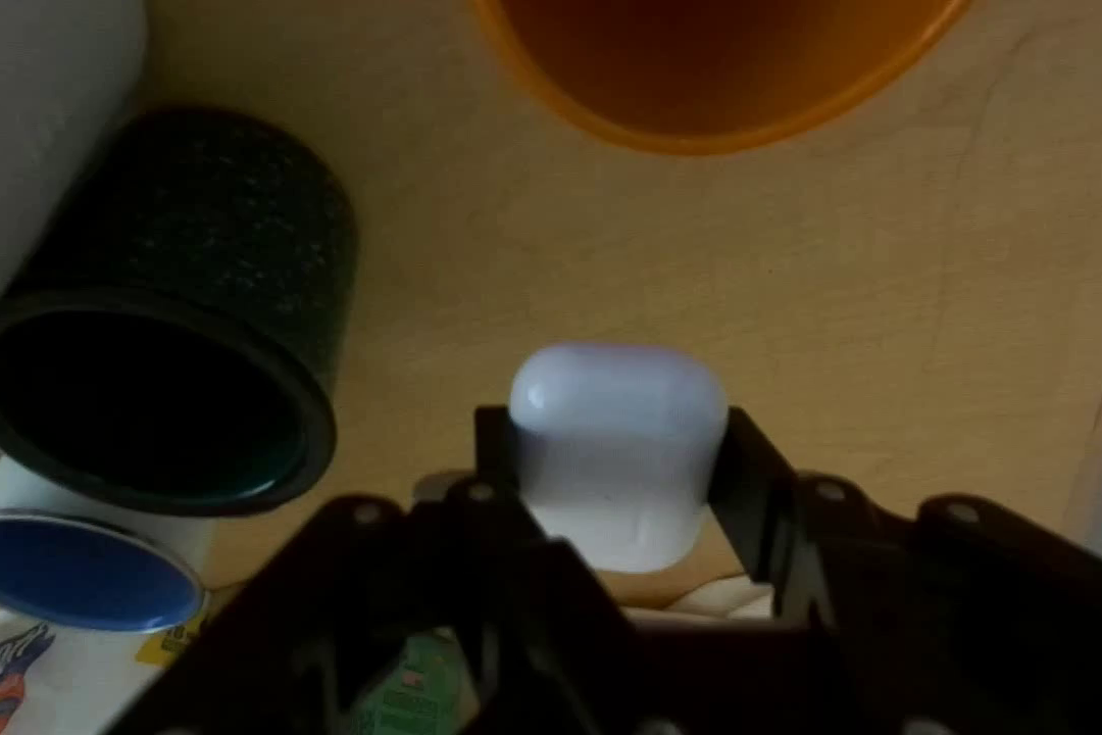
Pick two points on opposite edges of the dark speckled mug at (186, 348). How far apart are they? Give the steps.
Physical span ≈ 12.8 cm
Opposite edges: (86, 493), (319, 160)
Apparent span = √((319 - 86)² + (493 - 160)²) = 406 px
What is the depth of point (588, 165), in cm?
24.5
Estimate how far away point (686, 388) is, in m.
0.139
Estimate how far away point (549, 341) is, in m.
0.305
